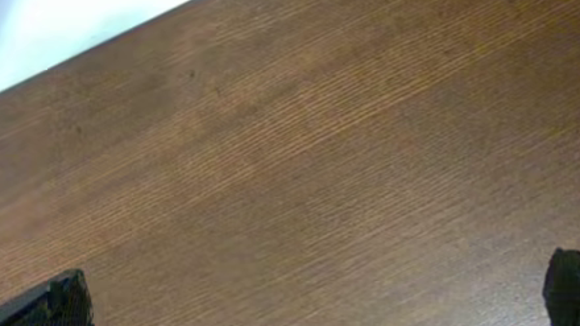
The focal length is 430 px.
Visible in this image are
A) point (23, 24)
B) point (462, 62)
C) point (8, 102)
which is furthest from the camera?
point (8, 102)

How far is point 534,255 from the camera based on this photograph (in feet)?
0.958

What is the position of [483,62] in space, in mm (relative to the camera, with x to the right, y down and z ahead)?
(143, -74, 311)

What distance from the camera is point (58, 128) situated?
32.8 centimetres

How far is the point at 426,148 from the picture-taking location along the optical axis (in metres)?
0.306

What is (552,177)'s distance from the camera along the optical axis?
0.297 m

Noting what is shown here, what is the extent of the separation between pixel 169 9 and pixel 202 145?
0.375 feet

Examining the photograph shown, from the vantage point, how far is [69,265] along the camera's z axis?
31.5 cm

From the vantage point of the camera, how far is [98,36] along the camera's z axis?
326 mm

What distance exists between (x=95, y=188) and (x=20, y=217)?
0.198 feet

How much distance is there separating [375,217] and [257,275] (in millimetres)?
92

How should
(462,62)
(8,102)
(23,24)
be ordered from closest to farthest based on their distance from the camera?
1. (23,24)
2. (462,62)
3. (8,102)

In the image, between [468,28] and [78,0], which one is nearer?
[78,0]

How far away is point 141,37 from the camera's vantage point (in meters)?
0.333

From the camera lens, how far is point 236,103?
12.62 inches

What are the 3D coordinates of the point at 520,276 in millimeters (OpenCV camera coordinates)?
(156, 77, 291)

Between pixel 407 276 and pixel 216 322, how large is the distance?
13.5 centimetres

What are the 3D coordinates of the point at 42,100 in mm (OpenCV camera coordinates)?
(-193, -48, 332)

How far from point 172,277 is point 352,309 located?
128 mm

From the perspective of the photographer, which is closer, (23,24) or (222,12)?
(23,24)

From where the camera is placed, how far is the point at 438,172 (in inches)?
11.94

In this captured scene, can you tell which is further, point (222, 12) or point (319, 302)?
point (222, 12)

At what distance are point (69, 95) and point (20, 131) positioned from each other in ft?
0.151
